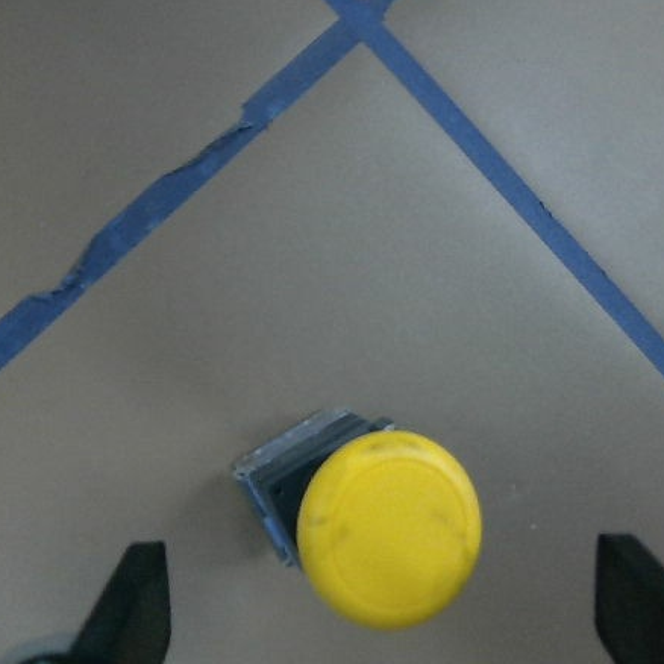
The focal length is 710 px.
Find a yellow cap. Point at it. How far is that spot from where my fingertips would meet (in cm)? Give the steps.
Where the fingertips would meet: at (376, 554), depth ≈ 16.0 cm
Yellow cap: at (390, 523), depth ≈ 16.3 cm
Forward = object depth - fingertip depth = 16.3 - 16.0 = 0.3 cm
Right of the fingertips ≈ 0.3 cm
Down from the fingertips ≈ -0.6 cm
Distance = sqrt(forward^2 + right^2 + down^2) = sqrt(0.3^2 + 0.3^2 + (-0.6)^2) = 0.7 cm
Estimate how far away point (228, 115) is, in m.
0.213
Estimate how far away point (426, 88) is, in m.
0.231
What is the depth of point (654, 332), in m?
0.248
